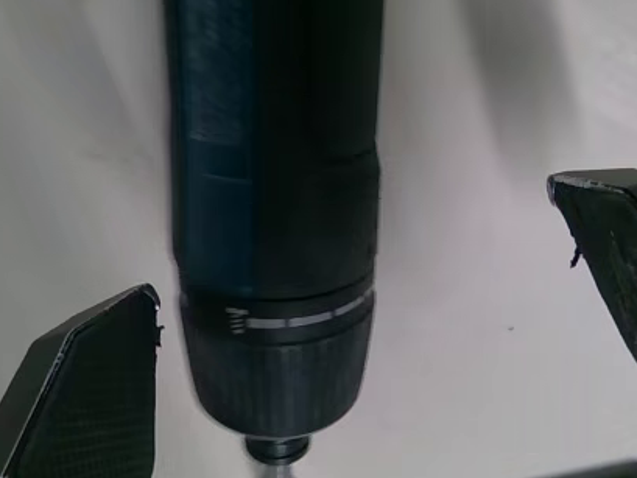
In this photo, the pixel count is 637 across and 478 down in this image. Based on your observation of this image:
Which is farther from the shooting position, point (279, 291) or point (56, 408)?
point (279, 291)

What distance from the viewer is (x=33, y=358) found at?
0.078m

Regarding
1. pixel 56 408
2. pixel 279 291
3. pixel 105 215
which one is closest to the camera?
pixel 56 408

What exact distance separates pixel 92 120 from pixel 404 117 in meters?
0.066

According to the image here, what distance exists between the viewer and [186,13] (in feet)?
0.290

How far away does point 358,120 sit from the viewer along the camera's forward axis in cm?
9.6

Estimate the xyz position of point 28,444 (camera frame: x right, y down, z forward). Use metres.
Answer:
(-0.032, 0.023, 0.066)

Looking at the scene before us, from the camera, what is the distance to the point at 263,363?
0.101m

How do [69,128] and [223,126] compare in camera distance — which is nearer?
[223,126]

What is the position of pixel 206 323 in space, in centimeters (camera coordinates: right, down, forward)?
(-1.9, 1.4, 10.3)

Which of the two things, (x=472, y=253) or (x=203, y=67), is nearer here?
(x=203, y=67)

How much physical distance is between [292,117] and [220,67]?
0.042 ft

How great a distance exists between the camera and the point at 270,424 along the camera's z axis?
0.105 metres

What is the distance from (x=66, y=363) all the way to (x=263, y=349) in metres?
0.034

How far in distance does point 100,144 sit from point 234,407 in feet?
0.211

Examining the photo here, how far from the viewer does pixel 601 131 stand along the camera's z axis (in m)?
0.117

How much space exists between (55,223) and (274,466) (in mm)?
73

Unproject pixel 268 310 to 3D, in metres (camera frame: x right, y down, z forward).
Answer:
(-0.008, 0.012, 0.100)

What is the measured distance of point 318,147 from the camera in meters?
0.094

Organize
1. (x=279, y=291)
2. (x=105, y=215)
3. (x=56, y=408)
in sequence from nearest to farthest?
(x=56, y=408) < (x=279, y=291) < (x=105, y=215)

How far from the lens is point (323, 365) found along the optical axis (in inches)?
4.14

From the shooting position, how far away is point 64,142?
0.430 ft

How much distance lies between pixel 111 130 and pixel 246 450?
2.82 inches
